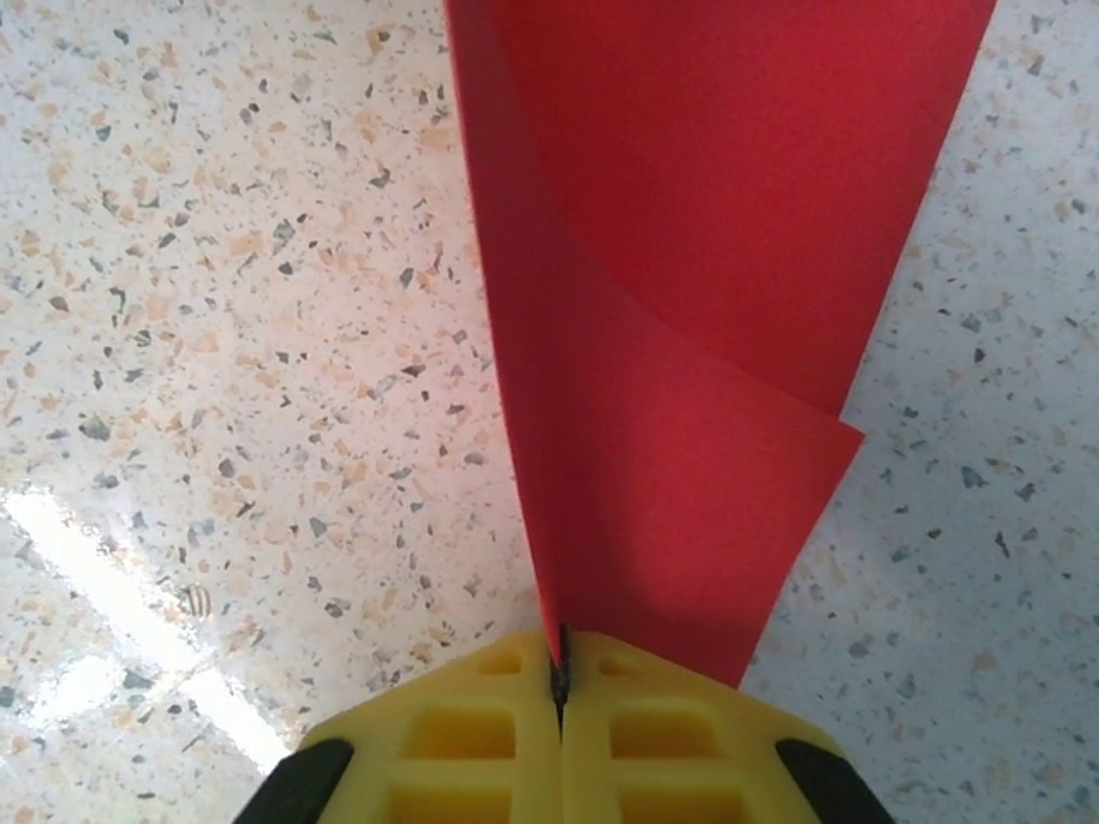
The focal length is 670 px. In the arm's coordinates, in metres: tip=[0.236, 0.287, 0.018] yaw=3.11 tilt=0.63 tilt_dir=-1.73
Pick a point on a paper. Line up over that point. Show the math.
Paper: pixel (687, 258)
Going straight down, the gripper lands at: (555, 655)
Gap right in the image: about 0.021 m
Gap up in the image: about 0.062 m
Image right, in the arm's axes = (cos(yaw), sin(yaw)) = (cos(3.11), sin(3.11)) = (-1.000, 0.032)
Image up, in the arm's axes = (-sin(yaw), cos(yaw)) = (-0.032, -1.000)
Move = gap right * image right + gap up * image up = 0.021 * (-1.000, 0.032) + 0.062 * (-0.032, -1.000) = (-0.023, -0.061) m
Target = tip + move = (0.236, 0.287) + (-0.023, -0.061) = (0.213, 0.226) m
Length of the move = sqrt((-0.023)^2 + (-0.061)^2) = 0.065 m
Lined up to begin with (within 0.02 m)? 0.065 >= 0.02, so no
